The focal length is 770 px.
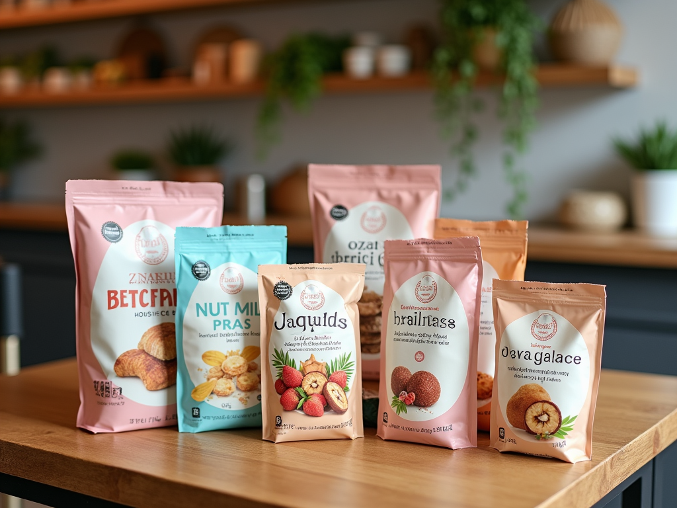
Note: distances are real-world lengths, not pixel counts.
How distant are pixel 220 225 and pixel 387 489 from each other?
0.41m

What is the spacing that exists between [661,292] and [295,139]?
1.75 metres

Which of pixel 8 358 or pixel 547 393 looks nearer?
pixel 547 393

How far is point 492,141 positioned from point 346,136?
0.64 meters

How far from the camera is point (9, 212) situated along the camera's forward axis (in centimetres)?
341

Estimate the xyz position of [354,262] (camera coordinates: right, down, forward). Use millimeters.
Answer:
(19, 11, 970)

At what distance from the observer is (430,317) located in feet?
2.70

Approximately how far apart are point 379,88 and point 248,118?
84 cm

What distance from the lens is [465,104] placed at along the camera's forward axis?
2885mm

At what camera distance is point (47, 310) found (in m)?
3.32

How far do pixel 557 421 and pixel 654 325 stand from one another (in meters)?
1.47

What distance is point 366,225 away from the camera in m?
1.00

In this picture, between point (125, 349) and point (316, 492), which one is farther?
point (125, 349)

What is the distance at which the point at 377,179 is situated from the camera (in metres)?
1.01

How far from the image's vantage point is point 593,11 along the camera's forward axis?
2.50 m

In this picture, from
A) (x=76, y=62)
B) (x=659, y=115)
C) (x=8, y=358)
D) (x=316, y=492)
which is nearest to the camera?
(x=316, y=492)

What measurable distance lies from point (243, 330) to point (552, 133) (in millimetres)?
2159

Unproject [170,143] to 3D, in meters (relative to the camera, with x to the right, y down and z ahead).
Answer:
(-0.80, -0.53, 3.67)

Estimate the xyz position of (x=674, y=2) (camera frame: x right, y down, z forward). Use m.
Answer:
(1.09, -0.82, 2.52)

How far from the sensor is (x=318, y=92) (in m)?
2.90

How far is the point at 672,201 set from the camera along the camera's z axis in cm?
243

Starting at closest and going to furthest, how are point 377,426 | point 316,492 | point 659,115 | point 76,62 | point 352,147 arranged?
point 316,492, point 377,426, point 659,115, point 352,147, point 76,62
